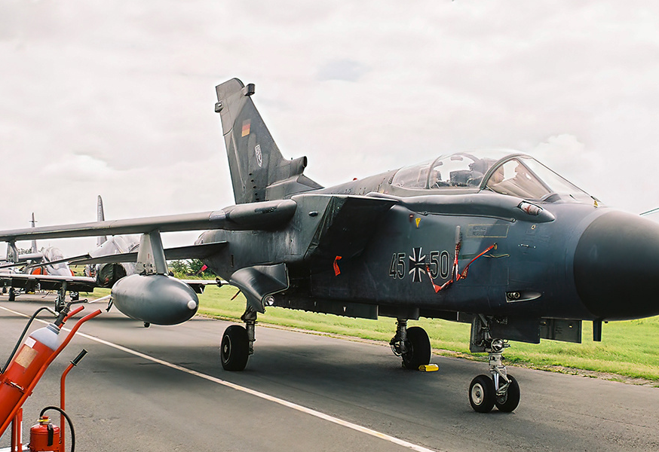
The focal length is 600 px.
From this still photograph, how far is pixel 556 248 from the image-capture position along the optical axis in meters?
6.21

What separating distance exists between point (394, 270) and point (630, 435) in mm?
3628

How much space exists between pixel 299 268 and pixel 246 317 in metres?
1.62

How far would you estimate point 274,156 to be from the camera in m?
13.5

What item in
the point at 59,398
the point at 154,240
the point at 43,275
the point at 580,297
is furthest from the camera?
the point at 43,275

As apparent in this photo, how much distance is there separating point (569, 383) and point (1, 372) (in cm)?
861

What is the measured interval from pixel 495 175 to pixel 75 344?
12.2 m

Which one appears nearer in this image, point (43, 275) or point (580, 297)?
point (580, 297)

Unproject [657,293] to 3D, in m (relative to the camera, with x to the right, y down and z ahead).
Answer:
(3.15, 0.65, 5.51)

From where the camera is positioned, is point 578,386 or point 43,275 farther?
point 43,275

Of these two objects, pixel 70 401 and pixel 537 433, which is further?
pixel 70 401

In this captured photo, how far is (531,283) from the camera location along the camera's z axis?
644cm

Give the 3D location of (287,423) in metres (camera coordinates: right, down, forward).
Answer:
(-0.47, 2.25, 6.78)

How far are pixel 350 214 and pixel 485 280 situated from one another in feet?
7.75

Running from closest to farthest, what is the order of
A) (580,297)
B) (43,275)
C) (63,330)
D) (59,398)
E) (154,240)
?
(580,297)
(59,398)
(154,240)
(63,330)
(43,275)

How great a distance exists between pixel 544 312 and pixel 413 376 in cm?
451

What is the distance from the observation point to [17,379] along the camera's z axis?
3878 mm

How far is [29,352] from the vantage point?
3.88 meters

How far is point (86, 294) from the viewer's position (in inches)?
2051

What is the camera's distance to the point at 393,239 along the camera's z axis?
8476 mm

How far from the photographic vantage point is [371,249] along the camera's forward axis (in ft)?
29.3

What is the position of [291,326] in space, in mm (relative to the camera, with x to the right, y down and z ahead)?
(-1348, 3624, 21613)

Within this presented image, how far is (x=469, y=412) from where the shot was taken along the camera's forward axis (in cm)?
738
